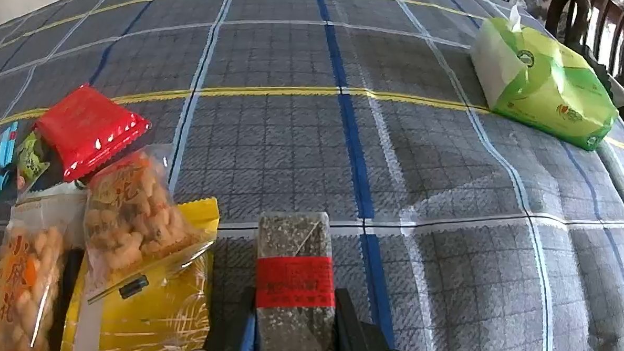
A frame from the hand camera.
Prompt: How long is the red label @ (x=301, y=280)? Measure in centimetres. Digits only.
Response: 2.6

Prompt: need width of the red label @ (x=301, y=280)
Measure in centimetres. Digits only.
Response: 1.7

Prompt: Compute the depth of the red label @ (x=301, y=280) in camera coordinates. Measure in centimetres. Digits only.
Response: 10.7

Prompt: Need the closer of the yellow packet @ (x=162, y=323) and the red packet @ (x=89, y=128) to the camera.
Response: yellow packet

